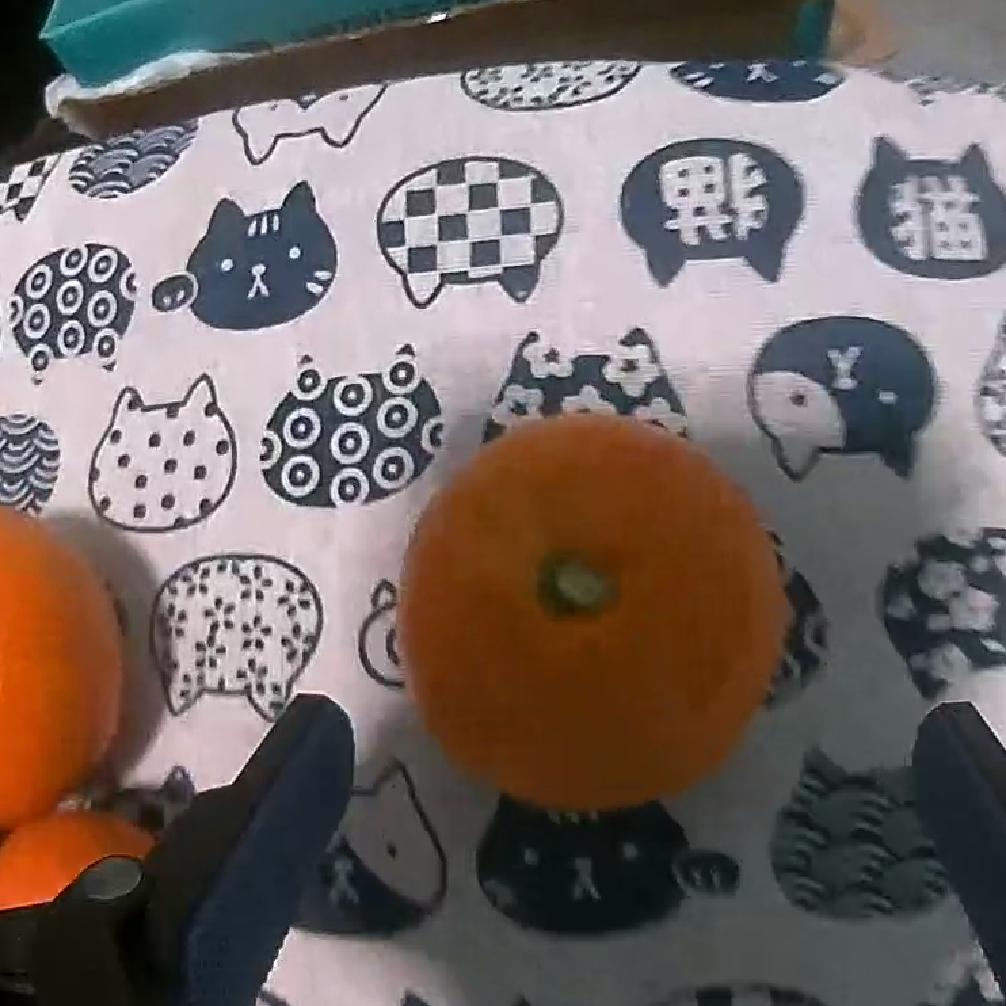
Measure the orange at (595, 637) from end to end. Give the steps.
Actual size ≈ 5.8 cm
Edge pixels: (552, 420), (629, 804)
Size in pixels = sqrt((629 - 552)^2 + (804 - 420)^2) = 392 px
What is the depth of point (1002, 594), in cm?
15.7
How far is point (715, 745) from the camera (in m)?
0.12
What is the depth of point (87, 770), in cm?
13.0
